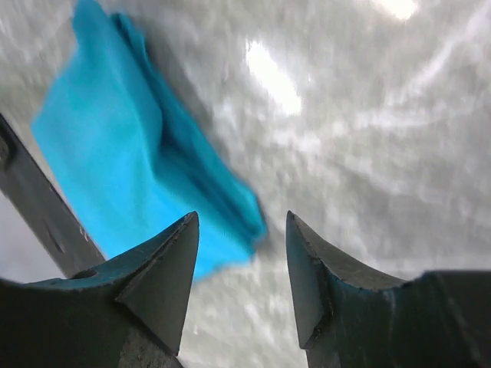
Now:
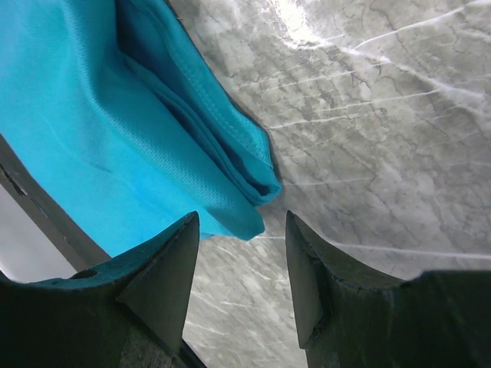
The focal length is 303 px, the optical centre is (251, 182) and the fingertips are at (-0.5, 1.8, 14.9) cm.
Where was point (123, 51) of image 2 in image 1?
[164, 147]
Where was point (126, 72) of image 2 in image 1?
[165, 159]
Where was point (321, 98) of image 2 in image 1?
[286, 174]
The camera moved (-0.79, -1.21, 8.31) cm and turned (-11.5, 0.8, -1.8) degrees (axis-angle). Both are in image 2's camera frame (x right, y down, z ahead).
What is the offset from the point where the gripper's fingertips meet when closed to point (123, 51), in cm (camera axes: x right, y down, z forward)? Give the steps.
In image 1: (164, 147)
Lens distortion: small
Without the rotation = (164, 147) rotated by (11.5, -0.8, 1.8) degrees = (157, 80)
Shift in x = 157 - 123 = 34 px
Pixels from centre = 157 - 251 = -94 px
Depth = (focal length · move right - pixels from centre · move ahead) / shift = (303 · (-0.79) - (-94) · 8.31) / 34 = (-239.37 - (-781.14)) / 34 = 541.77 / 34 = 15.9 cm
Right of the camera = (x - centre x) · depth / focal length = (123 - 251) · 15.9 / 303 = -6.7 cm
Down from the camera = (y - centre y) · depth / focal length = (51 - 182) · 15.9 / 303 = -6.9 cm
Offset = (right, down, depth) - fingertips = (-6.7, -6.9, 15.9) - (-0.5, 1.8, 14.9) = (-6.2, -8.7, 1.0) cm
Between the fingers? no
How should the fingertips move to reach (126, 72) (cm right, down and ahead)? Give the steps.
In image 1: (165, 159)
Lens distortion: small
Without the rotation = (165, 159) rotated by (11.5, -0.8, 1.8) degrees = (159, 93)
Shift in x = 159 - 126 = 33 px
Pixels from centre = 159 - 251 = -92 px
Depth = (focal length · move right - pixels from centre · move ahead) / shift = (303 · (-0.79) - (-92) · 8.31) / 33 = (-239.37 - (-764.52)) / 33 = 525.15 / 33 = 15.9 cm
Right of the camera = (x - centre x) · depth / focal length = (126 - 251) · 15.9 / 303 = -6.6 cm
Down from the camera = (y - centre y) · depth / focal length = (72 - 182) · 15.9 / 303 = -5.8 cm
Offset = (right, down, depth) - fingertips = (-6.6, -5.8, 15.9) - (-0.5, 1.8, 14.9) = (-6.1, -7.6, 1.0) cm
Between the fingers? no
